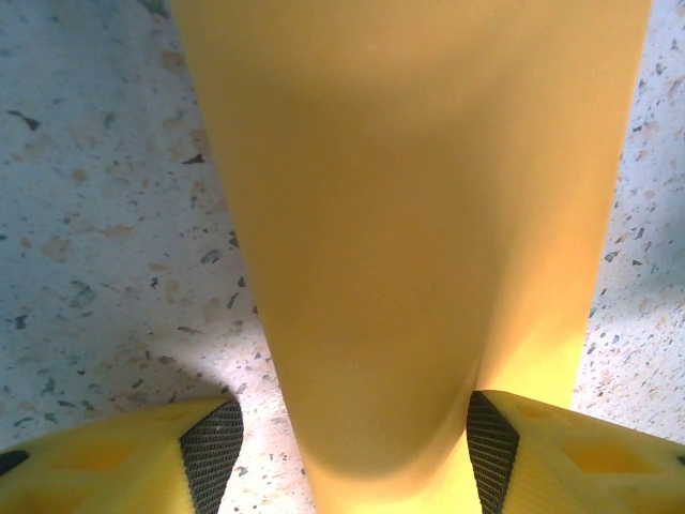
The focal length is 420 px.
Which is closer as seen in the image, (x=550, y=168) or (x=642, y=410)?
(x=550, y=168)

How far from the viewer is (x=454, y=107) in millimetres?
72

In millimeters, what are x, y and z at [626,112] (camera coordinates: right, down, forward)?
(62, -31, 89)

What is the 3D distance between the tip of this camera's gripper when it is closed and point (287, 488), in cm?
3.5

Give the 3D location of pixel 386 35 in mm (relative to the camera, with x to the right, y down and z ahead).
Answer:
(7, -34, 63)

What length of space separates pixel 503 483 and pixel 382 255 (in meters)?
0.05

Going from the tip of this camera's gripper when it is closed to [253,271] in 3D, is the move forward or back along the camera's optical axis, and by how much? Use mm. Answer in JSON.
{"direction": "back", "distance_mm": 17}

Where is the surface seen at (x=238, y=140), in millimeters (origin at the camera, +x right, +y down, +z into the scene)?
(-16, -18, 64)

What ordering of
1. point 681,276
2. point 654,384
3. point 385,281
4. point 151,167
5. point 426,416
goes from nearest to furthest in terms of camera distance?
point 151,167, point 385,281, point 426,416, point 681,276, point 654,384

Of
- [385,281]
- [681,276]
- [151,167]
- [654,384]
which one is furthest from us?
[654,384]

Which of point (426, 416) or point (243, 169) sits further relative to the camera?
point (426, 416)

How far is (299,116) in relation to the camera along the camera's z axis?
0.211 ft

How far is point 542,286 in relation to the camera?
4.03 inches

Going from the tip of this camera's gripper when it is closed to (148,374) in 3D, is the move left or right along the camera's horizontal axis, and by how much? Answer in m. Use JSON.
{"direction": "left", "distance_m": 0.038}

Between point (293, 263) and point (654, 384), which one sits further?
point (654, 384)

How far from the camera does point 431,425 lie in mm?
109

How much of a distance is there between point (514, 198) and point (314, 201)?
43 millimetres

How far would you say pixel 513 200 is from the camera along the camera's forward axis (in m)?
0.09

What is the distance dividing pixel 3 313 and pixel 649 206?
0.462ft

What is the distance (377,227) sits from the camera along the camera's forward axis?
0.254 ft

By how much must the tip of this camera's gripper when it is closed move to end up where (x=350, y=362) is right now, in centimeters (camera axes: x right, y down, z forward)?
(0.0, -1.1, -0.3)

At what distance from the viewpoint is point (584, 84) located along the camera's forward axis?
0.08 metres

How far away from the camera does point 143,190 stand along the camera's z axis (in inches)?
2.51

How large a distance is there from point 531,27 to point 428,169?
0.03m

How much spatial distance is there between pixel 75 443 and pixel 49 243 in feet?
0.10

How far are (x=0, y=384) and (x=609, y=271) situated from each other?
14.0cm

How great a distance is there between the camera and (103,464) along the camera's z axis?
0.06 m
